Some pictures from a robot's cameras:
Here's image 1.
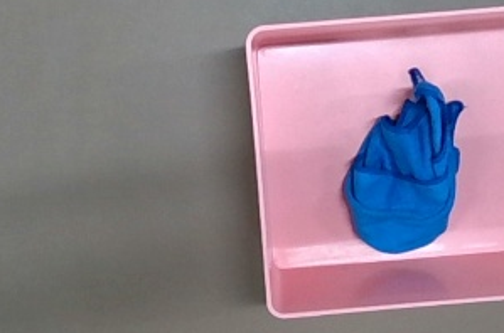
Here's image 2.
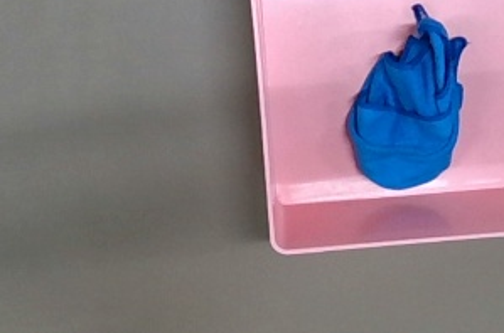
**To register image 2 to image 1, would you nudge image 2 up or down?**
Down

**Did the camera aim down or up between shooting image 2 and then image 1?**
Up

